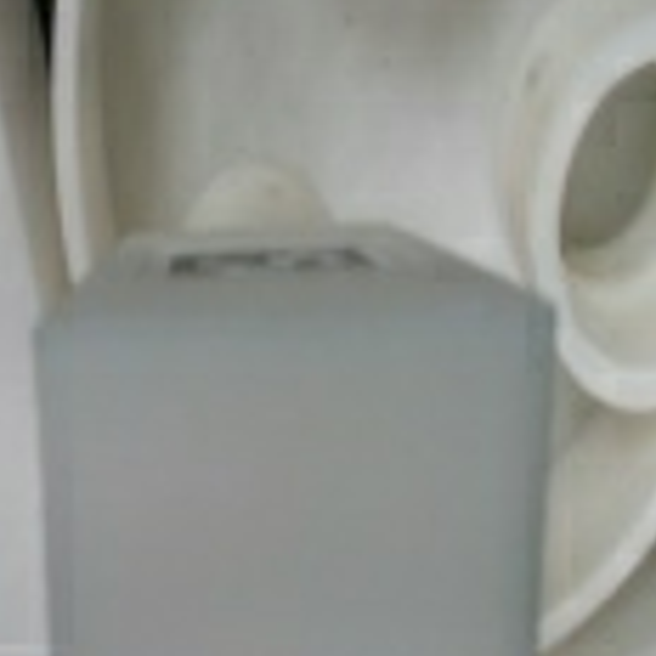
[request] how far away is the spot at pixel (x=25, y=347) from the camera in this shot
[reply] About 12.6 cm.
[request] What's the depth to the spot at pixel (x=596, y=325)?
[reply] About 14.4 cm.
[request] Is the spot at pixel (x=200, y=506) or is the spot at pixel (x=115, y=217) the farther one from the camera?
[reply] The spot at pixel (x=115, y=217).
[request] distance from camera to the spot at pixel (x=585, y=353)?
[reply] About 13.5 cm.
